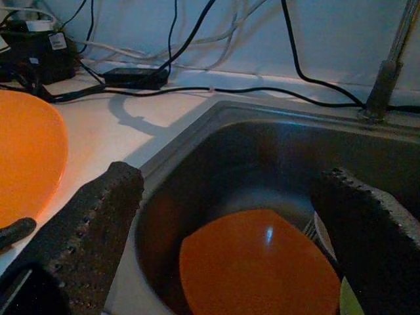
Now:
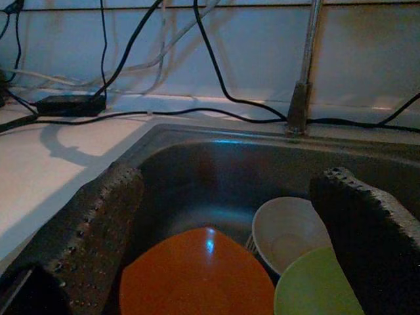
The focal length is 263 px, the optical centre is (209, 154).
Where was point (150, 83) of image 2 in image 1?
[214, 59]
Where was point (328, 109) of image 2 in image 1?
[414, 95]
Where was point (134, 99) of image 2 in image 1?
[197, 74]
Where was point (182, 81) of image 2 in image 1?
[249, 58]
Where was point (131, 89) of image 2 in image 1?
[194, 64]
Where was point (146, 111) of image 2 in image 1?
[208, 88]
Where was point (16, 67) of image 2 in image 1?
[87, 39]
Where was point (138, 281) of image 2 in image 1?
[196, 253]
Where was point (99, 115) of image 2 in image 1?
[161, 89]
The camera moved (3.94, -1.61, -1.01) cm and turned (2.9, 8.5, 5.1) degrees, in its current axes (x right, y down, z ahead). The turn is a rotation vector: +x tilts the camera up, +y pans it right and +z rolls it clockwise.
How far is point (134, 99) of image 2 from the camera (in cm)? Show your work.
In image 1: (197, 74)
Lens distortion: small
With the camera's turn undone = (197, 74) rotated by (-2.9, -8.5, -5.1) degrees = (151, 90)
Parallax in x = 151 − 134 = 17 px
Pixels from centre = 151 − 209 = -58 px
Depth = (focal length × move right − pixels from centre × move ahead) / parallax = (263 × 3.94 − (-58) × (-1.01)) / 17 = (1036.22 − 58.58) / 17 = 977.64 / 17 = 57.5 cm
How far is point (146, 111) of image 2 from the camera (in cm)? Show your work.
In image 1: (208, 88)
Lens distortion: small
With the camera's turn undone = (208, 88) rotated by (-2.9, -8.5, -5.1) degrees = (164, 103)
Parallax in x = 164 − 146 = 18 px
Pixels from centre = 164 − 209 = -45 px
Depth = (focal length × move right − pixels from centre × move ahead) / parallax = (263 × 3.94 − (-45) × (-1.01)) / 18 = (1036.22 − 45.45) / 18 = 990.77 / 18 = 55.0 cm
